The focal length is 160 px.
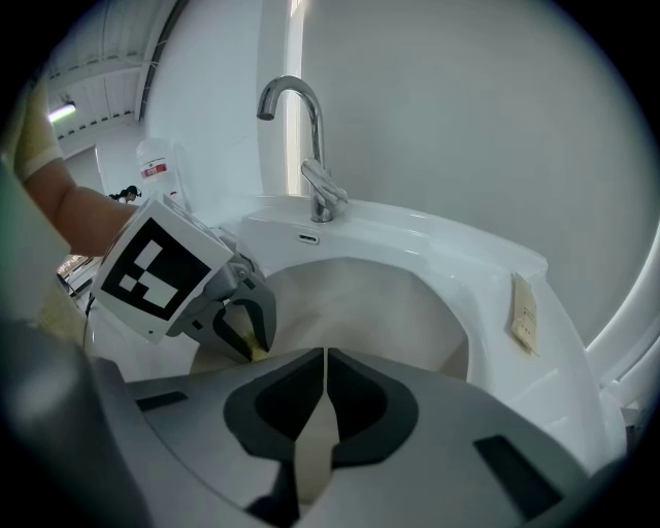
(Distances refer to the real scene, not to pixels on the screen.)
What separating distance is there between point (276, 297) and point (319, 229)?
153 mm

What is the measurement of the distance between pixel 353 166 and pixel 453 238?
336 millimetres

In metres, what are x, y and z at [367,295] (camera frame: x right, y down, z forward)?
(0.066, 0.049, 0.262)

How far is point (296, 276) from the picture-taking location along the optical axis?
289 millimetres

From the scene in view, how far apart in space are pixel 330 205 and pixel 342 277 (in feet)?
0.437

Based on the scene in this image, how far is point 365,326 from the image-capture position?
0.243 m

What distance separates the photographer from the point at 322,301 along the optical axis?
0.962ft

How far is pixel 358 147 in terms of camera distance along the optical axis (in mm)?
376

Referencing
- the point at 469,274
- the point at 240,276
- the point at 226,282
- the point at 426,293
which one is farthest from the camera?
the point at 469,274

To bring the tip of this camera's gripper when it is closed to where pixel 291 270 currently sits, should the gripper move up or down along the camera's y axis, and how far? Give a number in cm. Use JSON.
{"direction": "up", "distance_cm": 4.7}

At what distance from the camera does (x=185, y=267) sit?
0.253 feet

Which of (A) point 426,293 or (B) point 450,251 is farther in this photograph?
(B) point 450,251

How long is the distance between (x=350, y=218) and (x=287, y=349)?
0.285 metres

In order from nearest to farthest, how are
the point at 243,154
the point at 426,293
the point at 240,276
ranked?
the point at 240,276 < the point at 426,293 < the point at 243,154

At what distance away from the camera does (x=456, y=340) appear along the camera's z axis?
0.118 meters

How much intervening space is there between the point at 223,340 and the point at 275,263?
0.834ft

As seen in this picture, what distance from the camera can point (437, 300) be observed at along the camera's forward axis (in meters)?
0.159

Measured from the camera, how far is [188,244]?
73 mm

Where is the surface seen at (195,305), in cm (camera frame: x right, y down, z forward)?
(-11.1, 3.2, 10.4)

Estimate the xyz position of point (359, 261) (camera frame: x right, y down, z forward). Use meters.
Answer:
(0.052, -0.010, 0.265)

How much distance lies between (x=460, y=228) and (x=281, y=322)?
380mm

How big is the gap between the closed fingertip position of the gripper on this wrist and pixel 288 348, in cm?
16.1

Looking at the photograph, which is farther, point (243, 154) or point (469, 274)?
point (243, 154)

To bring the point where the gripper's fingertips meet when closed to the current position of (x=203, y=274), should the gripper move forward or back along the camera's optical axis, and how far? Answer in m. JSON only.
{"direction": "back", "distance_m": 0.019}

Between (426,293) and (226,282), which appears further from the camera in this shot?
(426,293)

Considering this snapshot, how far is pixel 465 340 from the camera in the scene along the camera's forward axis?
0.353 feet

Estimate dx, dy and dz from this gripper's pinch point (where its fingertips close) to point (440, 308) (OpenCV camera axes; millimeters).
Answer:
(133, -6, 44)
